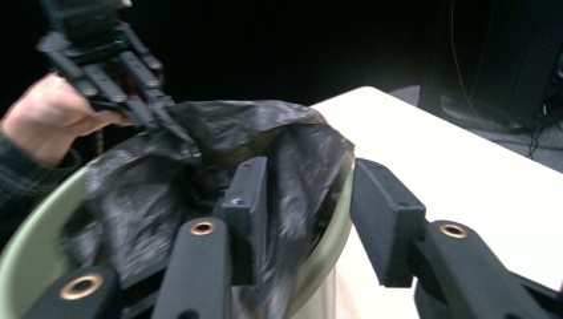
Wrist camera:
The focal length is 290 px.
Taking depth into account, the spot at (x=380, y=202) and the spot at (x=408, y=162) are 41.4 cm apart.
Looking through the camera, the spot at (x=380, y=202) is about 7.9 cm away.
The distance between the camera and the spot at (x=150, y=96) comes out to 24.4 cm.
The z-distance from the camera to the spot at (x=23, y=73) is 94.8 cm.
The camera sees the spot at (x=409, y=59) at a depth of 141.1 cm.
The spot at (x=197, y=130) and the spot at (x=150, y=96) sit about 5.9 cm from each other.
